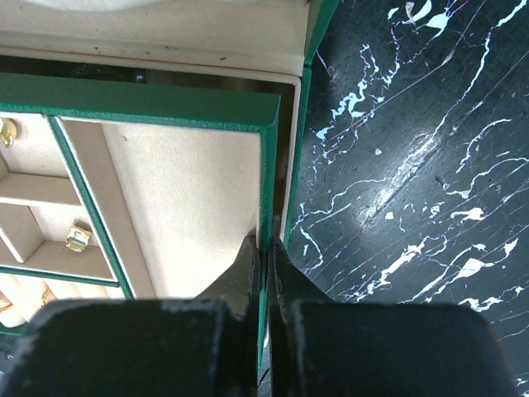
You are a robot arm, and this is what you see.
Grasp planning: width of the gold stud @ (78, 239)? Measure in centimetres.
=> 1.0
